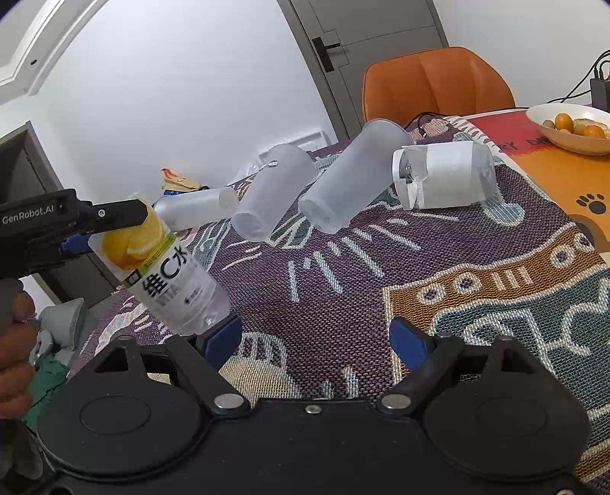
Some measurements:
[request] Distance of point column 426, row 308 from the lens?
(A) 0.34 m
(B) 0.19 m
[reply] (B)
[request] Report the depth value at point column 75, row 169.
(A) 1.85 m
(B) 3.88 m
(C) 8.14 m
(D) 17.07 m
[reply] (A)
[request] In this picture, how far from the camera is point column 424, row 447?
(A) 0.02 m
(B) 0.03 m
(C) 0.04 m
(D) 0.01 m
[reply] (C)
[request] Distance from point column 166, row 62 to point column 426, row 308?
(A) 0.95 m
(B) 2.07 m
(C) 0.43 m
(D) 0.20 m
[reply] (B)
